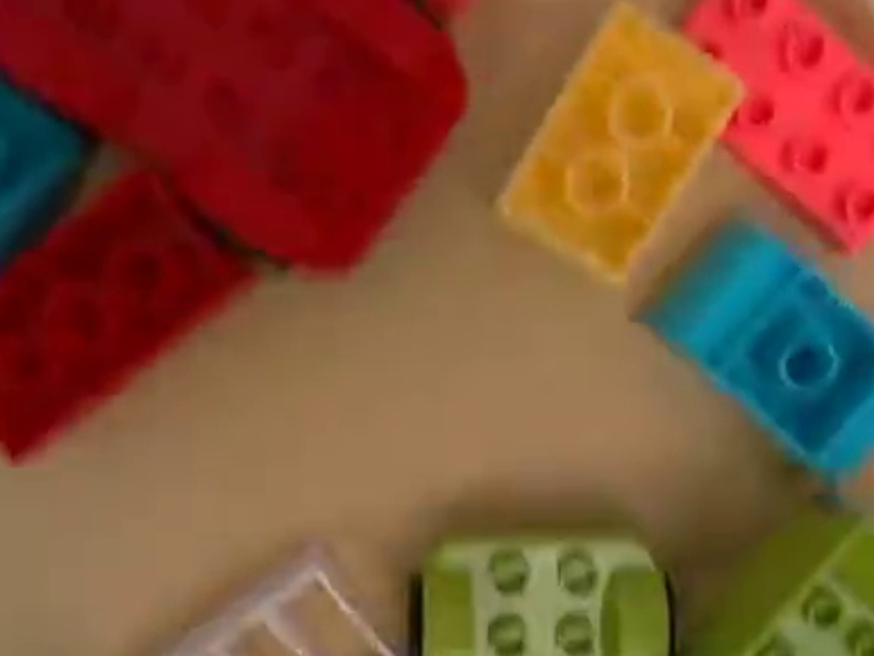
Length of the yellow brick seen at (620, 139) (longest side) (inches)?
2.0 in.
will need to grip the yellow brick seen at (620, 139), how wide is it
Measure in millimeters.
32 mm.
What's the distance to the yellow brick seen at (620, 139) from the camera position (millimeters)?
186 mm.
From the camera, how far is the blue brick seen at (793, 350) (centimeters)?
19.8 cm.
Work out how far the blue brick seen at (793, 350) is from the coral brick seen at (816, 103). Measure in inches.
2.2 in.
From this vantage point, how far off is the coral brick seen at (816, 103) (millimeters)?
199 mm.
